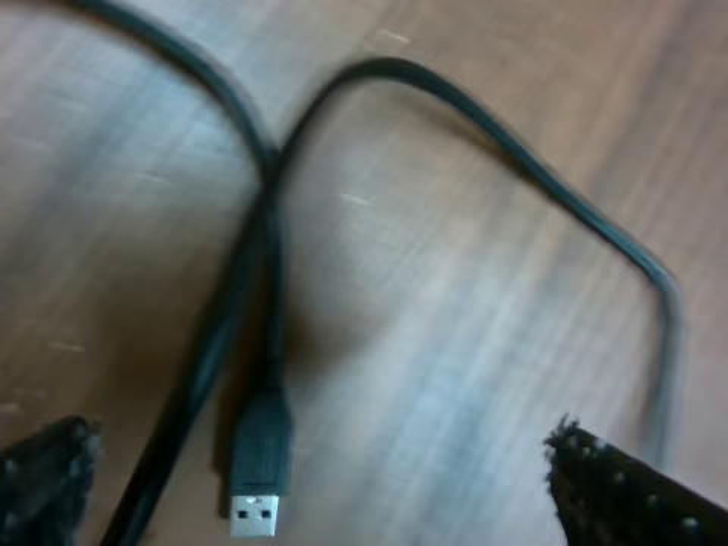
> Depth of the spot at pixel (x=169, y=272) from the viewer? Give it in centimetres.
11.8 cm
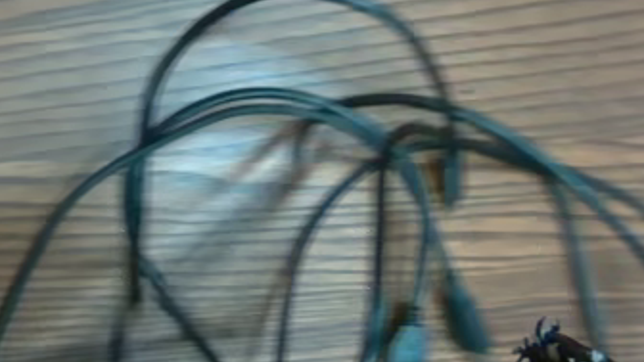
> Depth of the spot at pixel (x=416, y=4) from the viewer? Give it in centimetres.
28.6 cm
